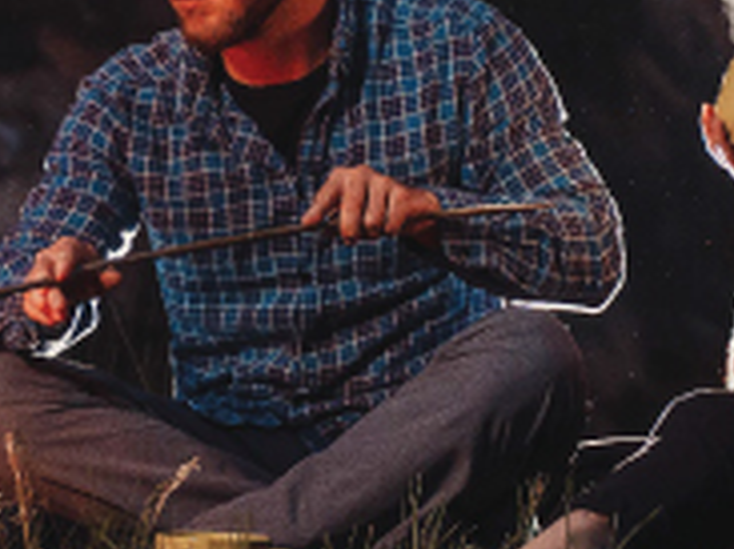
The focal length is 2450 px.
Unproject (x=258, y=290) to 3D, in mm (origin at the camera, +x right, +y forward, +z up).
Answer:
(-181, 4184, -26)

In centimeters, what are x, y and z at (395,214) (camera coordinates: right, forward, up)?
(4, 371, 9)

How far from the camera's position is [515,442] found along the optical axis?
3.80 m

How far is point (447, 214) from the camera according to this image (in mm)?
3747

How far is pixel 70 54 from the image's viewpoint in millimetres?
10439

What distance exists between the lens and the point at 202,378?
4271 mm

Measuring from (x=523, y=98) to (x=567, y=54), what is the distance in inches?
271

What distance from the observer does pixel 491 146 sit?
4.16 metres

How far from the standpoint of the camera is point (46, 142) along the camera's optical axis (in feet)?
33.3

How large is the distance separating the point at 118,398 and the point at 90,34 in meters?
6.63

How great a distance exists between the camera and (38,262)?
3922 mm

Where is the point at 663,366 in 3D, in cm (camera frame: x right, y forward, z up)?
(129, 1060, -40)

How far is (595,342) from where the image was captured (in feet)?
34.6

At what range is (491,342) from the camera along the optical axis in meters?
3.85

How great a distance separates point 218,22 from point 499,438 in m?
0.92

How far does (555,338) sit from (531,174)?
1.10 feet
